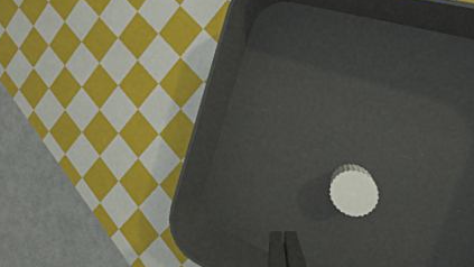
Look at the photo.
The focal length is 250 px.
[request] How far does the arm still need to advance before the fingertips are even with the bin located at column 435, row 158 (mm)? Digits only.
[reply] 92
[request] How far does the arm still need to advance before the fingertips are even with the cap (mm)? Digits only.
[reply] 83
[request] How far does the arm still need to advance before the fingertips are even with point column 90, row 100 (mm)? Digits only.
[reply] 201
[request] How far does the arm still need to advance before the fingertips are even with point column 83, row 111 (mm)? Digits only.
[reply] 201
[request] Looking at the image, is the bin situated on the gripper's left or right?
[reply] right
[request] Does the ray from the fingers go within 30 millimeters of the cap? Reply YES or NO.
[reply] NO
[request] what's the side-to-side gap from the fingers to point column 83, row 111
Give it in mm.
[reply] left: 215
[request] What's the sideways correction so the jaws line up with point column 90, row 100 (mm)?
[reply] left: 205
